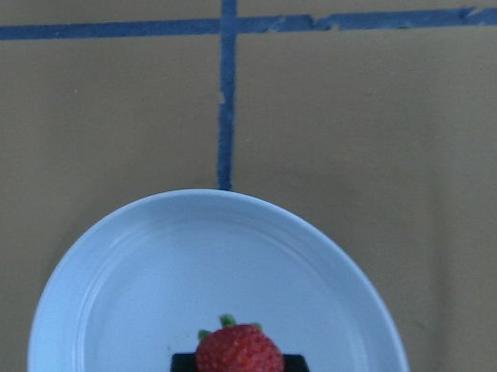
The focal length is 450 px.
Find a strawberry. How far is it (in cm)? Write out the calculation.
Location: (239, 347)
Edges: (199, 343), (274, 343)
Span in pixels = 274 - 199 = 75 px
Real span ~ 2.5 cm
Depth = focal length * real span / span in pixels = 450 * 2.5 / 75 = 15.0 cm
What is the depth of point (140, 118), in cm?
27.7
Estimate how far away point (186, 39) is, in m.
0.27
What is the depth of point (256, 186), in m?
0.26
